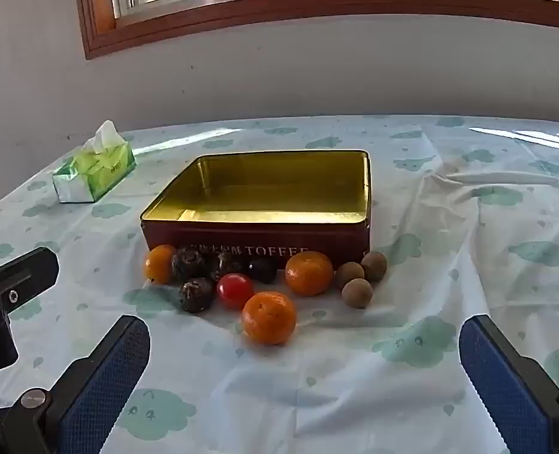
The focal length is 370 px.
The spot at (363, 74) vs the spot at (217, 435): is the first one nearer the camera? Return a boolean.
false
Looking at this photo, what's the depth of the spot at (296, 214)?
43.9cm
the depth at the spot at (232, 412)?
22.7cm
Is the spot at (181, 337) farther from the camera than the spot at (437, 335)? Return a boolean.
true
